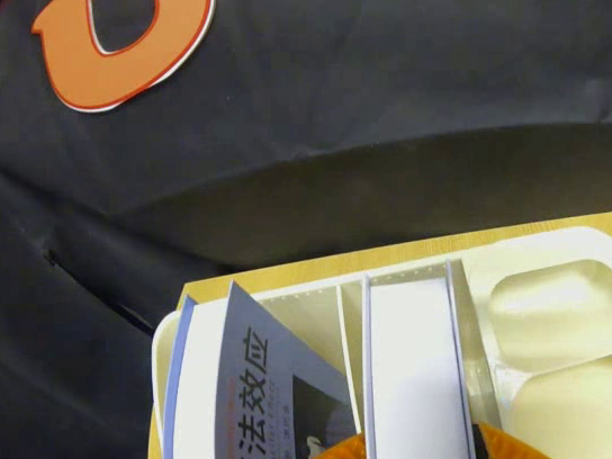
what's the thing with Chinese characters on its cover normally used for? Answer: It's a book, so it's normally used for reading.
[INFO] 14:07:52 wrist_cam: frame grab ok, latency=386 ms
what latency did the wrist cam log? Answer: The wrist cam logged a latency of 386 ms.
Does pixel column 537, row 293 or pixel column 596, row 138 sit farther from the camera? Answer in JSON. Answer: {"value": "pixel column 596, row 138"}
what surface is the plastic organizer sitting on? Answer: a light wooden surface
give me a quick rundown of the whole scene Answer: A cream plastic organizer with several compartments sits on a light wooden surface, and two books stand upright in it, one with Chinese characters on its cover. Black sheeting hangs behind it with an orange curved shape at the top left. Bits of orange from the gripper show at the bottom edge.
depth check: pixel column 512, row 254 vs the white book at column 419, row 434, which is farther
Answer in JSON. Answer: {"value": "pixel column 512, row 254"}
